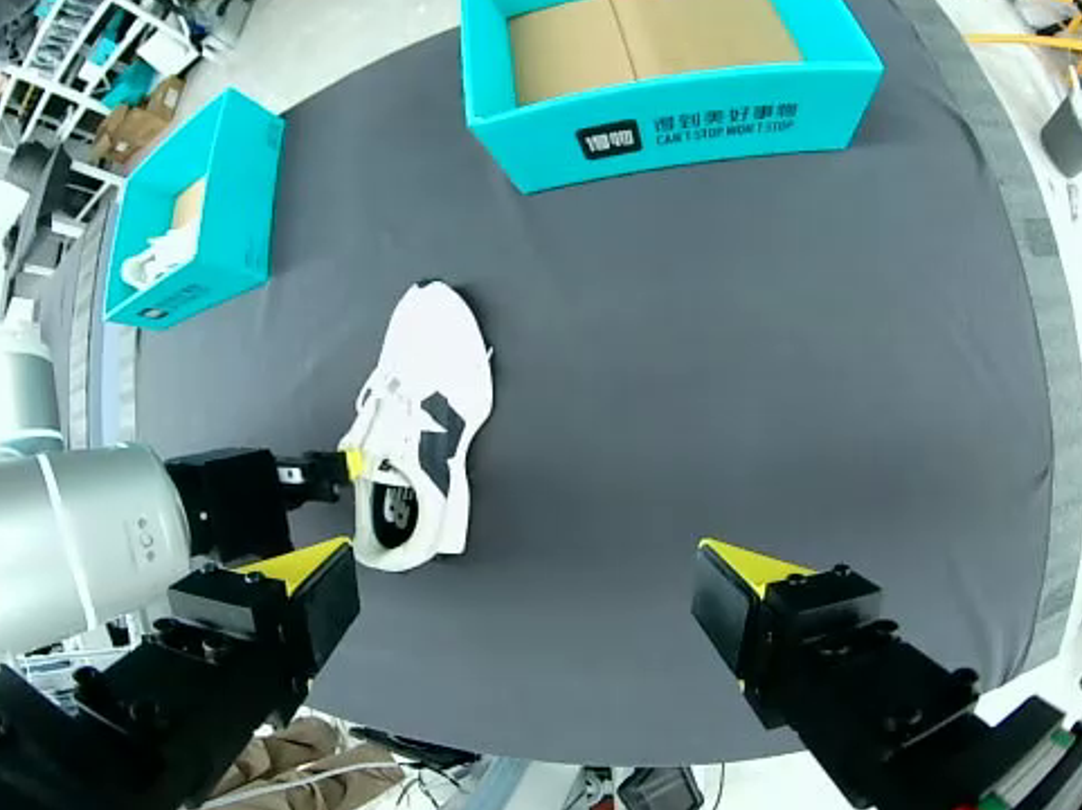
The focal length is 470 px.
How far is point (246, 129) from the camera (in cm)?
56.0
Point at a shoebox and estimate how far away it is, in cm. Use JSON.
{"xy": [655, 37], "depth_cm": 44.9}
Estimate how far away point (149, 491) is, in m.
0.185
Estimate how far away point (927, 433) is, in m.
0.338
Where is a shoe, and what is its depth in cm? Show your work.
Location: (426, 401)
Opposite edges: (357, 415), (474, 438)
Span in pixels = sqrt((474 - 357)^2 + (438 - 415)^2) = 119 px
Physical span ≈ 11.7 cm
Depth = focal length * physical span / span in pixels = 470 * 11.7 / 119 = 46.2 cm
